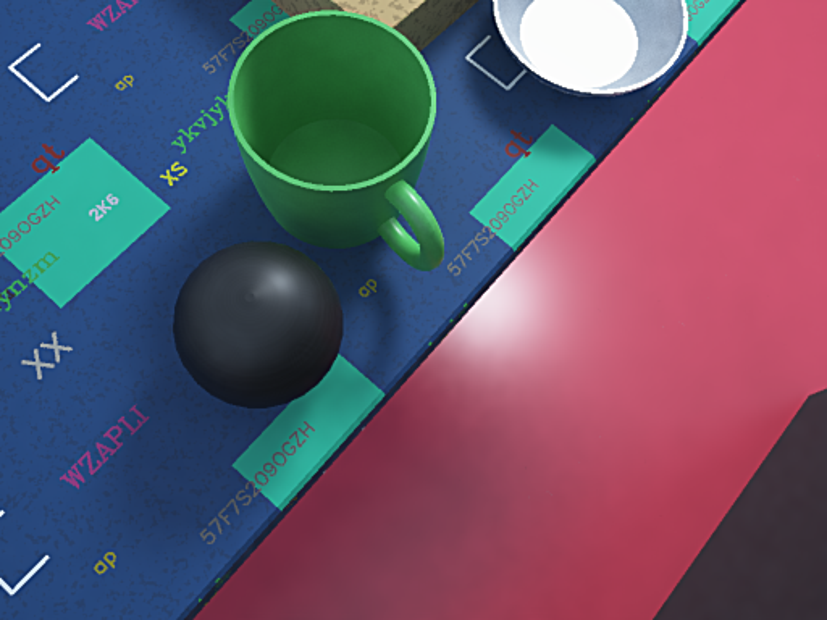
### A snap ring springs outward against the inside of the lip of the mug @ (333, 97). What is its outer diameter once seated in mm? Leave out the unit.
77

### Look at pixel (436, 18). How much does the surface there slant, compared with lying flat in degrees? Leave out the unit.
90

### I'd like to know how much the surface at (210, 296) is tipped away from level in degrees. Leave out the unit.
26

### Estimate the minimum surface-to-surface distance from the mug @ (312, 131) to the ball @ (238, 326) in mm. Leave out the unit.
14

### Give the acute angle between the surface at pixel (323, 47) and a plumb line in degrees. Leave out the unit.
2

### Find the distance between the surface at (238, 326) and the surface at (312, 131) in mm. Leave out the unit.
135

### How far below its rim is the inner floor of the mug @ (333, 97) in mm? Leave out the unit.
69

